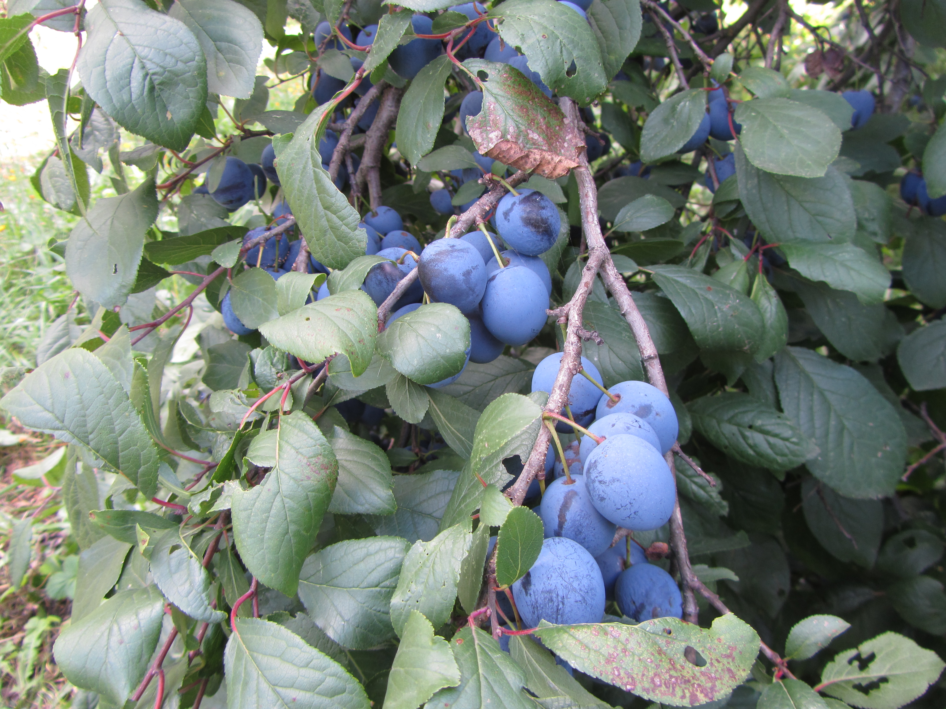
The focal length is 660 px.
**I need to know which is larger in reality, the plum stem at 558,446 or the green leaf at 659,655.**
The green leaf.

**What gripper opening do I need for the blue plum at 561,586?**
29 mm.

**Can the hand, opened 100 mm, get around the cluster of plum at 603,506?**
Yes.

